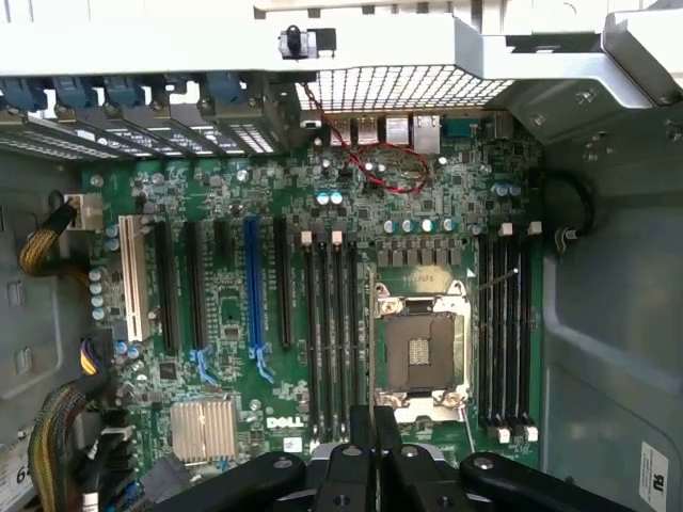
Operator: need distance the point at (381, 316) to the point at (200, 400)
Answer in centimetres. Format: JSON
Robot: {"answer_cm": 14.6}
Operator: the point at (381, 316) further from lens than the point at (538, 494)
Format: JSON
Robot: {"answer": true}
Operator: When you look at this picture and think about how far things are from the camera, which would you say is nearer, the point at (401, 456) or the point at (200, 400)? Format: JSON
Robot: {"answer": "point at (401, 456)"}
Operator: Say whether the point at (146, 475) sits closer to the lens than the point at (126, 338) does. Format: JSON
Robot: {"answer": true}
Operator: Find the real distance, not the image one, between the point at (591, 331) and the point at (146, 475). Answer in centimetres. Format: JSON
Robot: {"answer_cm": 28.1}
